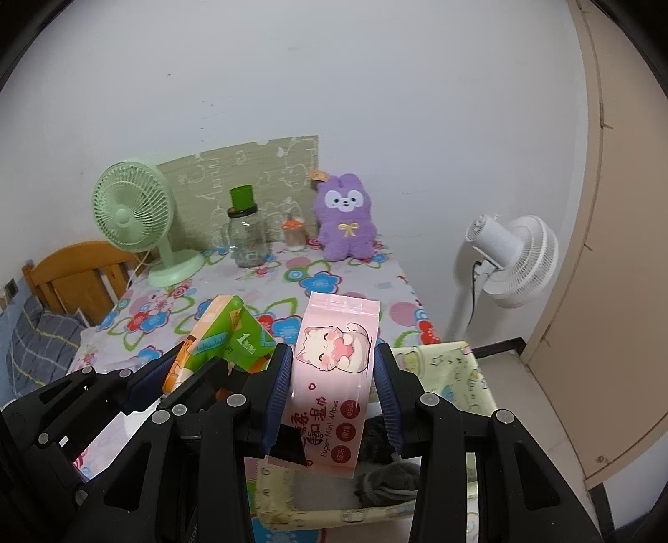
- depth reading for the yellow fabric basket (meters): 0.24
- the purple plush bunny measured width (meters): 0.13
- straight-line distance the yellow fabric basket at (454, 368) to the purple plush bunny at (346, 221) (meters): 0.41
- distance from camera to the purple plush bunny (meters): 0.56
